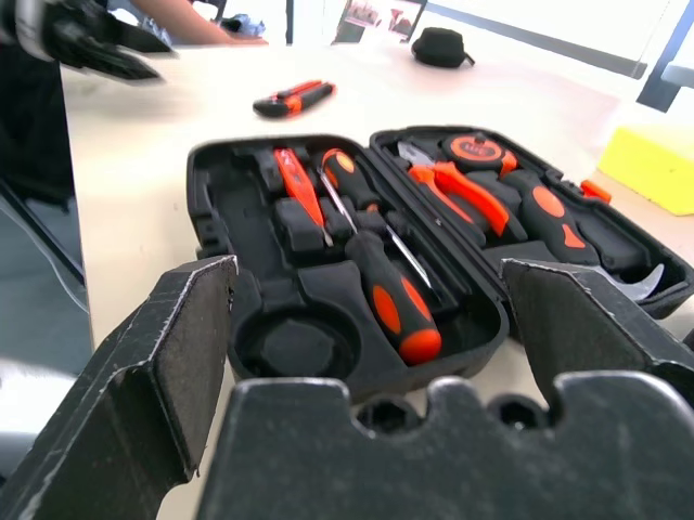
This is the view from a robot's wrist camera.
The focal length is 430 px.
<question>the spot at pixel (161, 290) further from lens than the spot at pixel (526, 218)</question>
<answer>No.</answer>
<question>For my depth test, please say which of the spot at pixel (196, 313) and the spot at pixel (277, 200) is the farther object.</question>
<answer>The spot at pixel (277, 200).</answer>
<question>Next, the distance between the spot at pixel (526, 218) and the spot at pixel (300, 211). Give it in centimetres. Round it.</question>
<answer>16 cm.</answer>
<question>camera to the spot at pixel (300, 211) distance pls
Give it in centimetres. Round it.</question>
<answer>28 cm.</answer>
